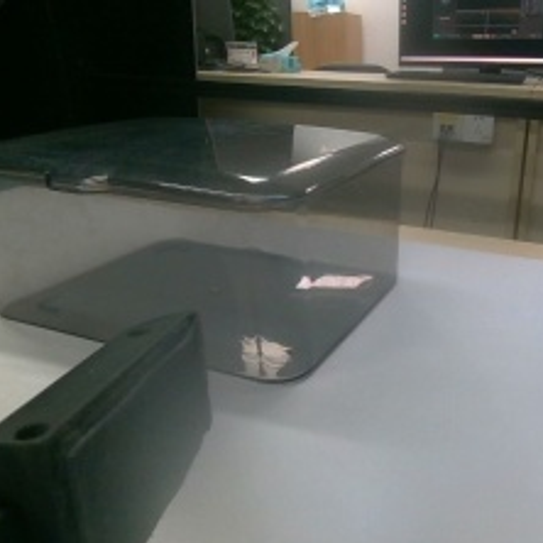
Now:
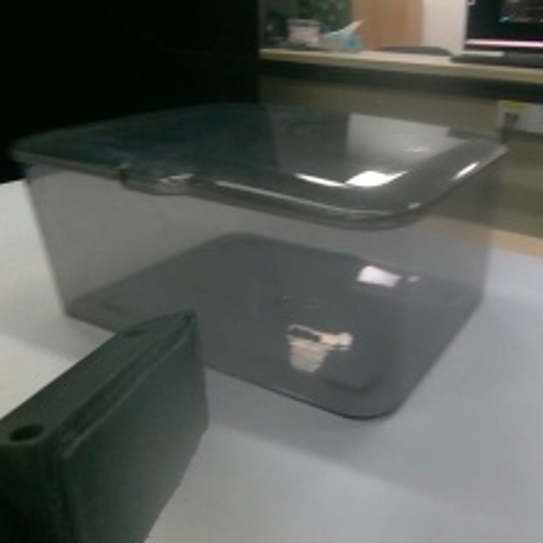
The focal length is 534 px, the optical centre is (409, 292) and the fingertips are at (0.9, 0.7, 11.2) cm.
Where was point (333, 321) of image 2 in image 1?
[256, 306]
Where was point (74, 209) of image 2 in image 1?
[4, 215]
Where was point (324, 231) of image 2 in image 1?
[228, 216]
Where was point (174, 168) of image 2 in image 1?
[96, 170]
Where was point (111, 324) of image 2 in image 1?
[48, 323]
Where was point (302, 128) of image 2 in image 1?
[222, 134]
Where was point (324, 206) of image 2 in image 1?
[229, 194]
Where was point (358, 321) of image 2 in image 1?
[277, 304]
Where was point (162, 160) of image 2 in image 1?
[85, 163]
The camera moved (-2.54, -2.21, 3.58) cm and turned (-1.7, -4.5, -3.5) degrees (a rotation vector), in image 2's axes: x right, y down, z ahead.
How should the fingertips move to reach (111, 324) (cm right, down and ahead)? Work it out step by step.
In image 1: (48, 323)
Lens distortion: small
Without the rotation = (48, 323) rotated by (1.7, 4.5, 3.5) degrees = (106, 286)
Shift in y = 286 - 324 = -38 px
Pixels from centre = 286 - 292 = -6 px
Depth = (focal length × move down - pixels from centre × move ahead) / shift = (534 × (-2.21) - (-6) × 3.58) / (-38) = (-1180.14 - (-21.48)) / (-38) = -1158.66 / (-38) = 30.5 cm
Right of the camera ≈ -17.2 cm
Down from the camera ≈ 1.8 cm
From the fingertips = (right, down, depth) - fingertips = (-17.2, 1.8, 30.5) - (0.9, 0.7, 11.2) = (-18.1, 1.1, 19.3) cm
Would closing now pinch that exact spot? no
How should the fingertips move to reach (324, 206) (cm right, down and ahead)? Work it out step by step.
In image 1: (229, 194)
Lens distortion: small
Without the rotation = (229, 194) rotated by (1.7, 4.5, 3.5) degrees = (280, 171)
Shift in x = 280 - 324 = -44 px
Pixels from centre = 280 - 409 = -129 px
Depth = (focal length × move right - pixels from centre × move ahead) / shift = (534 × (-2.54) - (-129) × 3.58) / (-44) = (-1356.36 - (-461.82)) / (-44) = -894.54 / (-44) = 20.3 cm
Right of the camera = (x - centre x) × depth / focal length = (324 - 409) × 20.3 / 534 = -3.2 cm
Down from the camera = (y - centre y) × depth / focal length = (206 - 292) × 20.3 / 534 = -3.3 cm
From the fingertips = (right, down, depth) - fingertips = (-3.2, -3.3, 20.3) - (0.9, 0.7, 11.2) = (-4.1, -4.0, 9.1) cm
Would closing now pinch that exact spot? no
